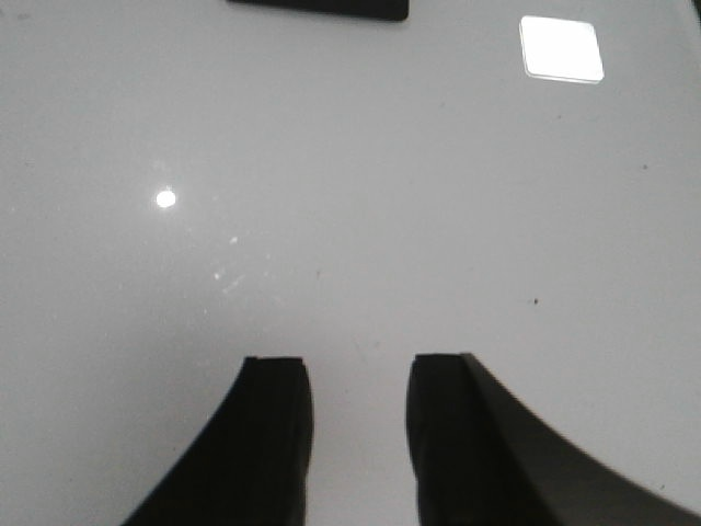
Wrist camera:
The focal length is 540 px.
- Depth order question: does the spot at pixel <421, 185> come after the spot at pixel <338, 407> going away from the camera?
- Yes.
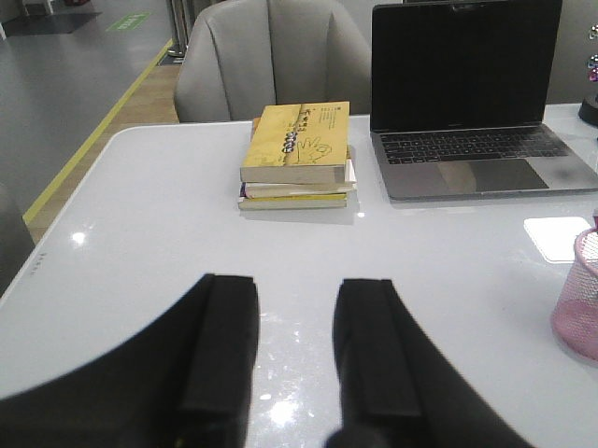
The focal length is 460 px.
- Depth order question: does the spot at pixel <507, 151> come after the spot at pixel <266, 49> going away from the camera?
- No.
